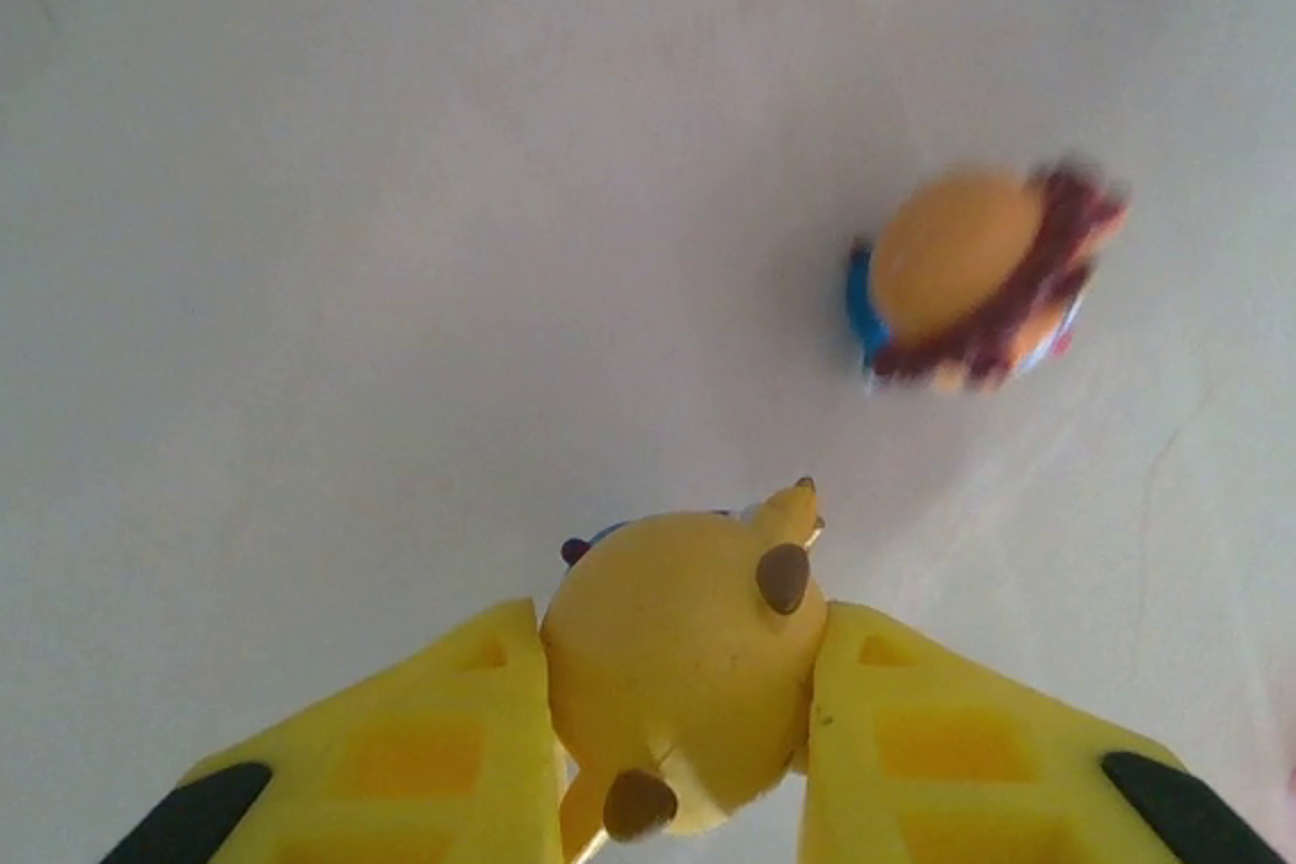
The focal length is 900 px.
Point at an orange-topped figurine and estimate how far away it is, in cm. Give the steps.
Position in the image: (968, 291)
Opposite edges: (980, 171), (995, 385)
Apparent span = sqrt((995 - 980)**2 + (385 - 171)**2) = 215 px
Actual span ~ 2.8 cm
Depth = focal length * actual span / apparent span = 900 * 2.8 / 215 = 11.7 cm
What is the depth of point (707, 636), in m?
0.079
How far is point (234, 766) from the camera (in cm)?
6.3
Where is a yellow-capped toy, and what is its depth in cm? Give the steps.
Position in the image: (682, 627)
Opposite edges: (675, 514), (707, 828)
Apparent span = sqrt((707 - 675)**2 + (828 - 514)**2) = 316 px
Actual span ~ 2.8 cm
Depth = focal length * actual span / apparent span = 900 * 2.8 / 316 = 8.0 cm
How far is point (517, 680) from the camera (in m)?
0.077
